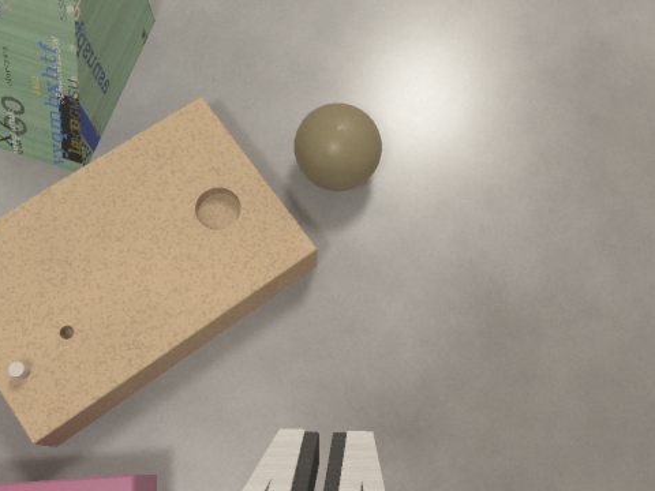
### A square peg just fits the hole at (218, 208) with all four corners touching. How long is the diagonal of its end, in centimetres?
Roughly 1.9 cm.

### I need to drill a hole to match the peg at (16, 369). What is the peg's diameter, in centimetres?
Roughly 0.6 cm.

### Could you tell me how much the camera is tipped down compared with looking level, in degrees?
Roughly 73°.

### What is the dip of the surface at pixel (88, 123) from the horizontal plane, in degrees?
Roughly 90°.

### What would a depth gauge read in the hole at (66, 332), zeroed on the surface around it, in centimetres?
Roughly 0.6 cm.

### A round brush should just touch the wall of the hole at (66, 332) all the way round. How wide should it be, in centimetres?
Roughly 0.6 cm.

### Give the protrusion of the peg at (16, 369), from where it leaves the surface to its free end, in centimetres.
Roughly 0.7 cm.

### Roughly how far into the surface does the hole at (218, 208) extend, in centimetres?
Roughly 0.7 cm.

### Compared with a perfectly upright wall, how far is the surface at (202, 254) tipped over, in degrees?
Roughly 90°.

